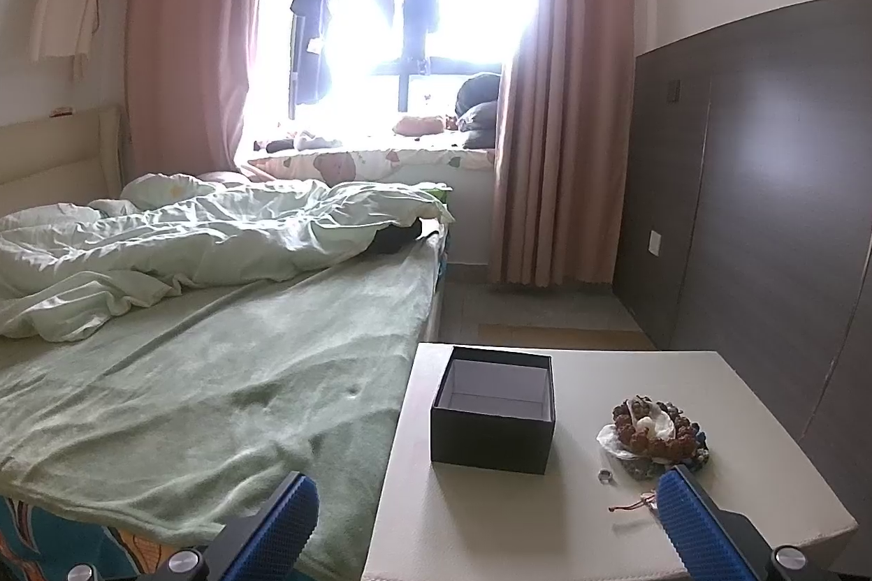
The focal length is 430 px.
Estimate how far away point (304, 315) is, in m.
0.647
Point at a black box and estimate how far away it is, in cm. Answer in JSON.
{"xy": [517, 429], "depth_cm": 35.6}
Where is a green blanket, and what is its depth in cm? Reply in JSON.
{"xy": [164, 425], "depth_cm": 37.3}
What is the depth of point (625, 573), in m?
0.272
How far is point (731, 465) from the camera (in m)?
0.380
